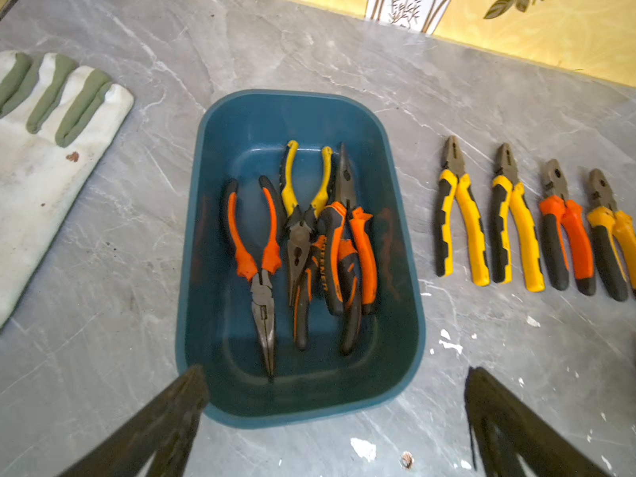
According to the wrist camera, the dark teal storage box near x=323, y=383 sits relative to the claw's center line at 12 centimeters down.
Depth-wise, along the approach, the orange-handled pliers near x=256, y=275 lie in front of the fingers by 13 centimeters.
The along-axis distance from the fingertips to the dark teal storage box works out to 8 centimeters.
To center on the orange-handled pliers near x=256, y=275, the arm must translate left.
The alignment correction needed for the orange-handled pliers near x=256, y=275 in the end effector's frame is 6 centimeters left and 5 centimeters down.
